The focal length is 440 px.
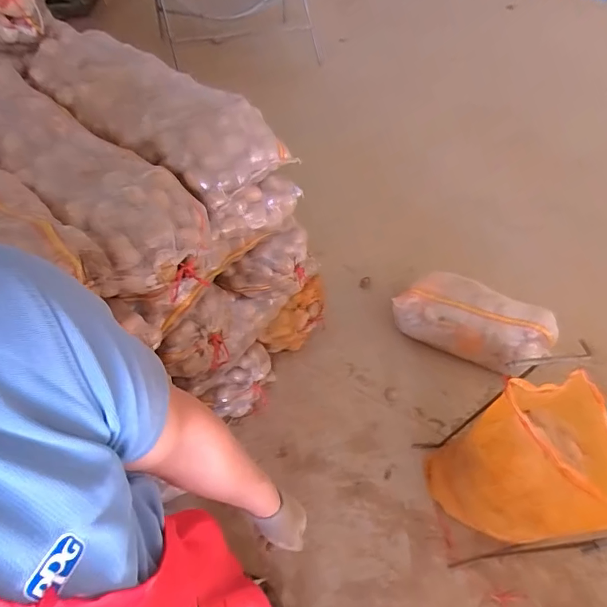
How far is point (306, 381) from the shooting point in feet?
5.438

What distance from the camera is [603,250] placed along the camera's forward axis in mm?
1948

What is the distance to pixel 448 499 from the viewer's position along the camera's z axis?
4.645 ft

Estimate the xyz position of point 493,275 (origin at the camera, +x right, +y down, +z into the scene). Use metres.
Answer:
(0.834, -0.124, 1.921)

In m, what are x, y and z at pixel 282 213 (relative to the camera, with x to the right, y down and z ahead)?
(-0.061, -0.263, 1.277)

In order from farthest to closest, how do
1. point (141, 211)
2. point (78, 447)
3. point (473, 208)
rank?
point (473, 208) > point (141, 211) > point (78, 447)

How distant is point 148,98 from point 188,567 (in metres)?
1.034

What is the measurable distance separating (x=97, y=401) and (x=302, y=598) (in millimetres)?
1318

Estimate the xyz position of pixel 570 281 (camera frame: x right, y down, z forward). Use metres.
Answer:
(1.162, -0.096, 1.907)

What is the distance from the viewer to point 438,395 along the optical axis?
1.645 metres

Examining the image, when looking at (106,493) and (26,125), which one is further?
(26,125)

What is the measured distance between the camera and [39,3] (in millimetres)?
1104

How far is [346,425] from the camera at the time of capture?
1.583m

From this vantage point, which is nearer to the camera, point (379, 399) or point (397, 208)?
point (379, 399)

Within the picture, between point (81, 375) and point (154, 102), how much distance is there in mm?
1007

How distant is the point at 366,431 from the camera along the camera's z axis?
1.571m

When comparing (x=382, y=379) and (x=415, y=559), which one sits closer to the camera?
(x=415, y=559)

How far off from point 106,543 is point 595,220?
2.286 meters

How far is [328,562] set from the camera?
1.336 meters

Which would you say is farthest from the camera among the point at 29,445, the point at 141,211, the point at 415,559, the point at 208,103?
the point at 415,559

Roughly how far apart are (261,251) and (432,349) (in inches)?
32.65

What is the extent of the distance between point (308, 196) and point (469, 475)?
124.9 cm

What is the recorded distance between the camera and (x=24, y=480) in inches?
8.41
